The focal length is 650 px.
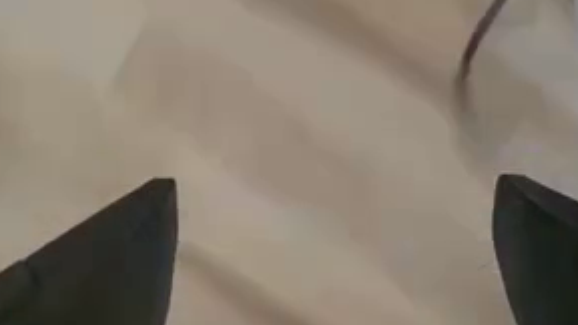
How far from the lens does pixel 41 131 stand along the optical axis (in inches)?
11.93

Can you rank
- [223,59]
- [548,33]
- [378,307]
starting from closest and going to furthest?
[548,33] → [223,59] → [378,307]

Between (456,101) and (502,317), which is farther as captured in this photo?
(502,317)

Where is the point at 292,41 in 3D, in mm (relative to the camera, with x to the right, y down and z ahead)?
(1, -51, 269)

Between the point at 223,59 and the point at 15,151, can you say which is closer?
the point at 223,59

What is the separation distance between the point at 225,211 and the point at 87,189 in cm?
6.8

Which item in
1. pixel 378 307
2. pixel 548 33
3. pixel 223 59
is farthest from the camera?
pixel 378 307

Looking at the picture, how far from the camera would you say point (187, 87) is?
0.28 meters

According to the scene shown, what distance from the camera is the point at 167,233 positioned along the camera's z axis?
98 mm

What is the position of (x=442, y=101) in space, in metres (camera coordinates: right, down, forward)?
(0.063, -0.026, 0.269)

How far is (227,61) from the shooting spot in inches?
10.89

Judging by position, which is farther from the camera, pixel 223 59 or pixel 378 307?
pixel 378 307

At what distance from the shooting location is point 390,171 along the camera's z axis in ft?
0.93

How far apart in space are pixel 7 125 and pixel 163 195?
23.5cm

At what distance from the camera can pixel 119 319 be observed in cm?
7.9

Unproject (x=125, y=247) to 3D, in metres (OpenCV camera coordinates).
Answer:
(-0.020, 0.010, 0.080)

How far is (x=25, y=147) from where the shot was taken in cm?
30.7

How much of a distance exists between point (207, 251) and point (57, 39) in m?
0.12

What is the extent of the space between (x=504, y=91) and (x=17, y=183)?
8.99 inches

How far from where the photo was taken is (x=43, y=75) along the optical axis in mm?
292

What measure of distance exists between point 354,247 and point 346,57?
88 mm

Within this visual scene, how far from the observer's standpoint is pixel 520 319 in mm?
101
